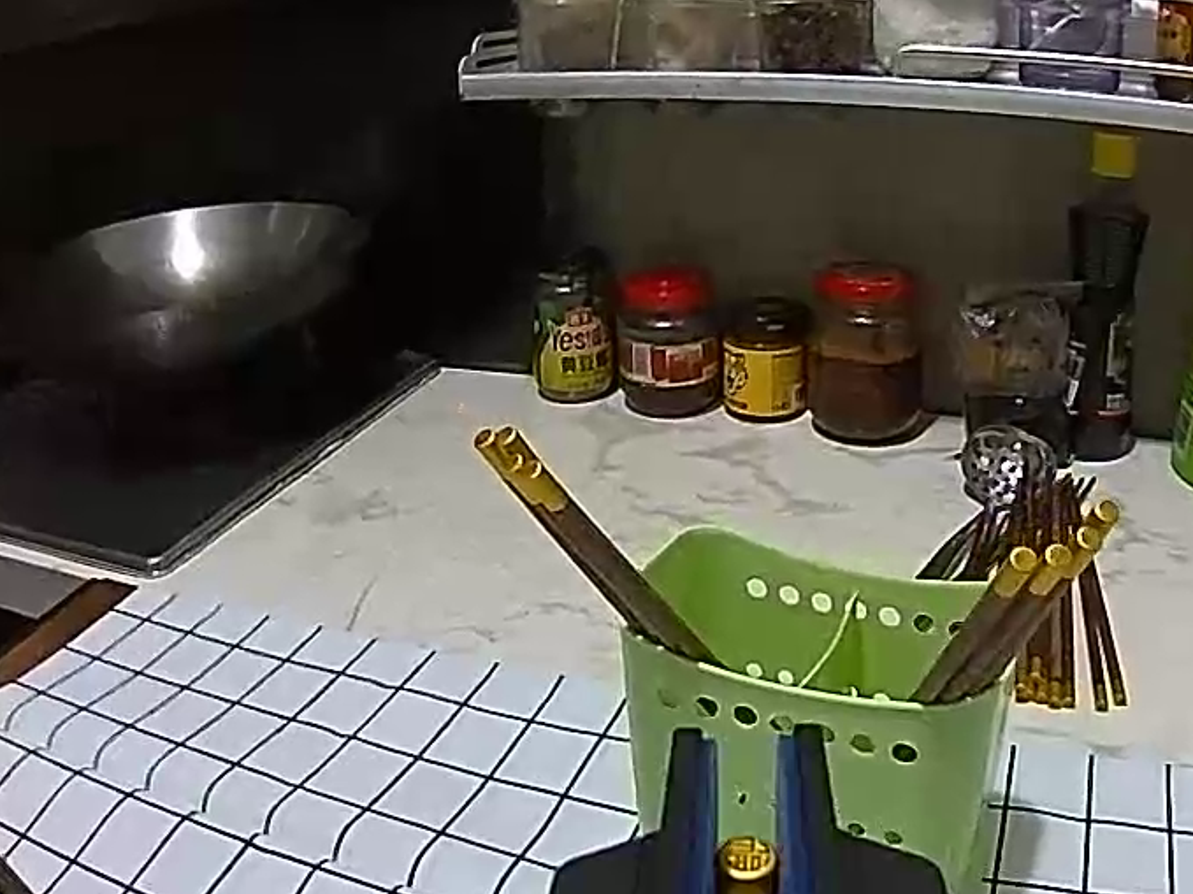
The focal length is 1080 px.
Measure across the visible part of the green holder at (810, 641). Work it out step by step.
Actual span: about 13.7 cm
Opposite edges: (623, 679), (1000, 758)
Span in the image = sqrt((1000 - 623)^2 + (758 - 679)^2) = 385 px
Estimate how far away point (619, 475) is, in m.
0.801
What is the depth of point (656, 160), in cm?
88.0
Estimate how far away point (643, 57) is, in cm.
74.6
